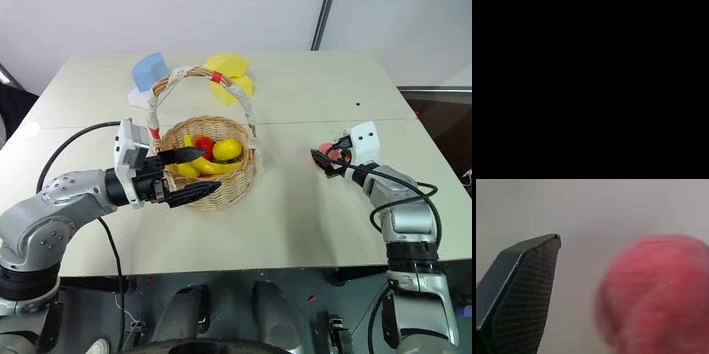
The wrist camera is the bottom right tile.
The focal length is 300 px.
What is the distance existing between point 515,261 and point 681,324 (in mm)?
53

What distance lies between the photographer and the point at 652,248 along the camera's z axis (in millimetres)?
107

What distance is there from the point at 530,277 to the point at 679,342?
1.96 inches

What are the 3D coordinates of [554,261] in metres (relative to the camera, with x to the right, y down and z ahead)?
(-0.012, -0.002, 0.099)

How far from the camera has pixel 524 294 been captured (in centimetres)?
7.5

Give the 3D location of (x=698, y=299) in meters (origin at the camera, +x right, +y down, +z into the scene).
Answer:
(0.034, 0.011, 0.092)

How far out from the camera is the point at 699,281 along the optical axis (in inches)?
3.73

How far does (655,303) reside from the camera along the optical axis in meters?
0.09

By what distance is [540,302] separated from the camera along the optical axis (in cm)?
8.6

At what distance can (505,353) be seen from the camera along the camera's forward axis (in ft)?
0.22

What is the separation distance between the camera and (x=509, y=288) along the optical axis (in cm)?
6.9

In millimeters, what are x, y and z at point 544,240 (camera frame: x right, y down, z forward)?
(-14, -8, 93)

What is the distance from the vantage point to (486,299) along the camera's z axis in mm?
66

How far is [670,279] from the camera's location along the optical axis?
0.314 feet
